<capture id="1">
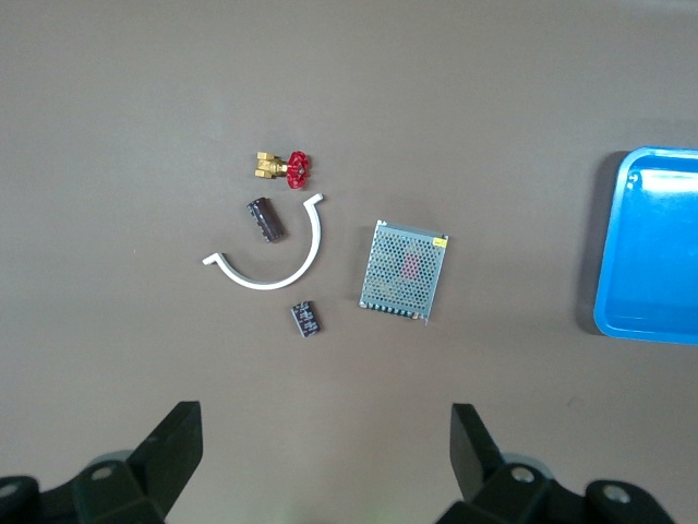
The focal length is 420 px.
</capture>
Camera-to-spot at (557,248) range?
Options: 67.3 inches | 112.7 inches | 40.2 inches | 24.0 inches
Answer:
24.0 inches
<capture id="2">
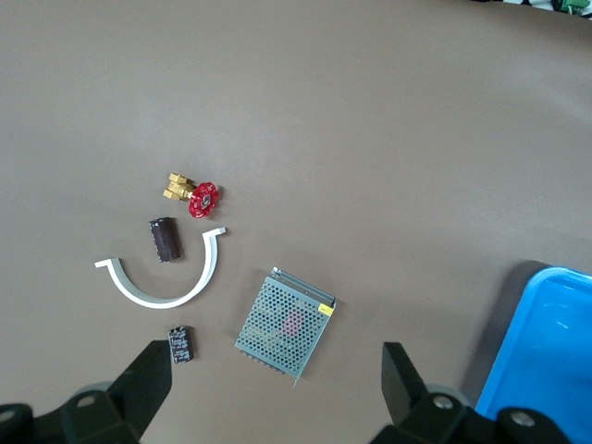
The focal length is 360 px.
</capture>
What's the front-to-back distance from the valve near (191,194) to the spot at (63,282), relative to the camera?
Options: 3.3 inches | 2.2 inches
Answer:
3.3 inches
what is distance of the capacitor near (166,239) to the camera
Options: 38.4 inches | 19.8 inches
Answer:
19.8 inches
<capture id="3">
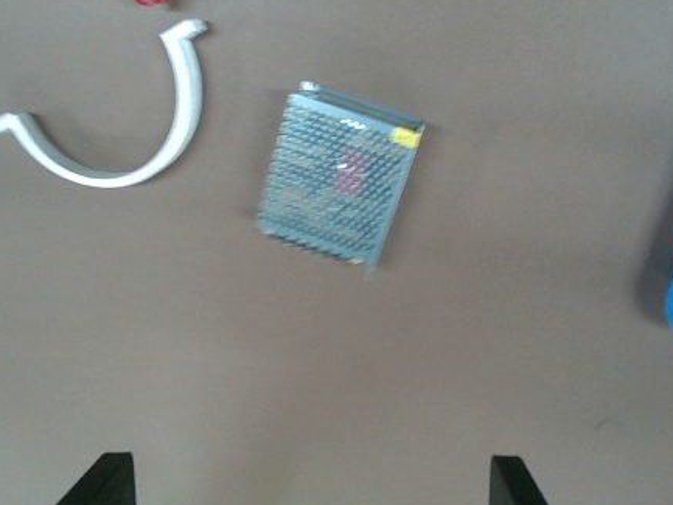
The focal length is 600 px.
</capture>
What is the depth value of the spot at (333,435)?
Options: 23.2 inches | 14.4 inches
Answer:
23.2 inches
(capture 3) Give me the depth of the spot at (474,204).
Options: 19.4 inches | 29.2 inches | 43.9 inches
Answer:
19.4 inches
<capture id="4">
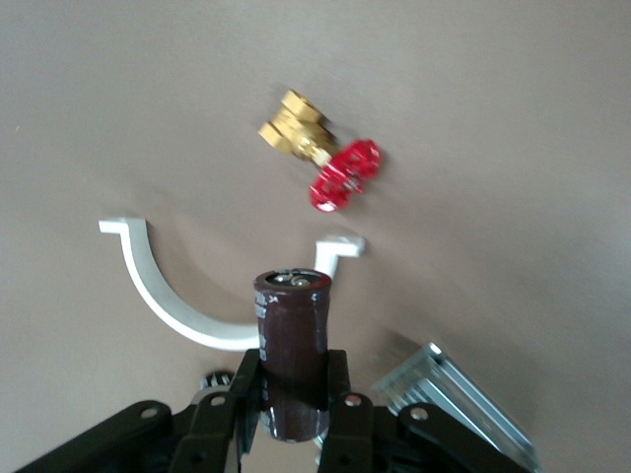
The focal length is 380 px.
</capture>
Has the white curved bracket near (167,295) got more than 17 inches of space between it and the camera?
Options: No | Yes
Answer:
No
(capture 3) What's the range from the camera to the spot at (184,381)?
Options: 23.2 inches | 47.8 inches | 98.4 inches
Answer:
23.2 inches
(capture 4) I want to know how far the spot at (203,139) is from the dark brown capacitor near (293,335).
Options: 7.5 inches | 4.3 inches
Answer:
7.5 inches
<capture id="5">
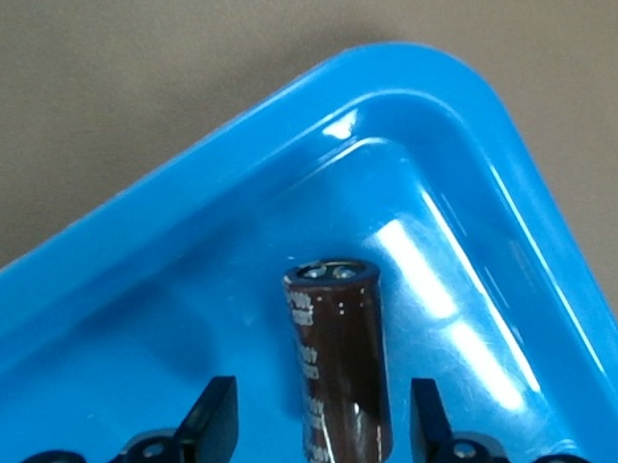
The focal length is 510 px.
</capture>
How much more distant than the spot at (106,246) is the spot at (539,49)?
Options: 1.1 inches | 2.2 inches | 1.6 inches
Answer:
1.1 inches
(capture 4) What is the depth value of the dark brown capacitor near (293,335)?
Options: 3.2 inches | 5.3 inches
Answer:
5.3 inches
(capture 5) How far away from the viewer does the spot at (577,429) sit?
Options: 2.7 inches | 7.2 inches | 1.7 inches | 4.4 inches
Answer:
7.2 inches
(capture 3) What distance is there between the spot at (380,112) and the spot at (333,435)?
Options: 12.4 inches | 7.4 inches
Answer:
12.4 inches
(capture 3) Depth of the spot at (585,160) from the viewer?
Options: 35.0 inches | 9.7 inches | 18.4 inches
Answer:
18.4 inches
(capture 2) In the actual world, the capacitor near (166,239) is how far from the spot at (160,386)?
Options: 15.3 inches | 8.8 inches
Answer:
15.3 inches
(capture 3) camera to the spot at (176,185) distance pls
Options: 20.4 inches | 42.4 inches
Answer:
20.4 inches
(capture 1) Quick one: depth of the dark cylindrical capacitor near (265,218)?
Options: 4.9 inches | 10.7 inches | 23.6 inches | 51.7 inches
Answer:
23.6 inches
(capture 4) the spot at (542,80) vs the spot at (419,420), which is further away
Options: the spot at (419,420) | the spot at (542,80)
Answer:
the spot at (542,80)
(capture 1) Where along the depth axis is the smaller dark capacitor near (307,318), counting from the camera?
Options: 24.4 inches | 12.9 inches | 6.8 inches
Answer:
24.4 inches
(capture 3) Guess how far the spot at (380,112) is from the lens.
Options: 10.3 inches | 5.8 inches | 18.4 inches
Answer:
18.4 inches
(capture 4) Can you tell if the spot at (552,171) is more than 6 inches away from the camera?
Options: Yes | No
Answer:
Yes
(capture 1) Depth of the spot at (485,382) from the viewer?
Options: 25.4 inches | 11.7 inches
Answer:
25.4 inches
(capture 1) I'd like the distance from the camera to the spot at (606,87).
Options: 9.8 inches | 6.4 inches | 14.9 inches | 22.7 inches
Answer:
22.7 inches
